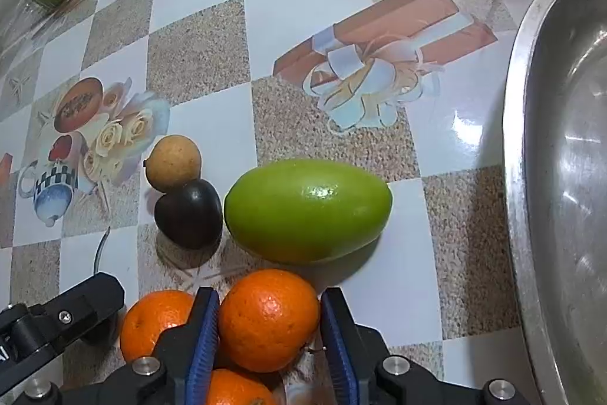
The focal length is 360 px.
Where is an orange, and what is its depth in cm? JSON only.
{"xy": [269, 319], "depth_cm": 10.6}
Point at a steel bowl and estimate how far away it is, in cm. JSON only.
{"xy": [562, 94], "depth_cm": 10.7}
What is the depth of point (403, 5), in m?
0.147
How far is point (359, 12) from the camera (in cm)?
15.5
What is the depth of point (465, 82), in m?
0.130
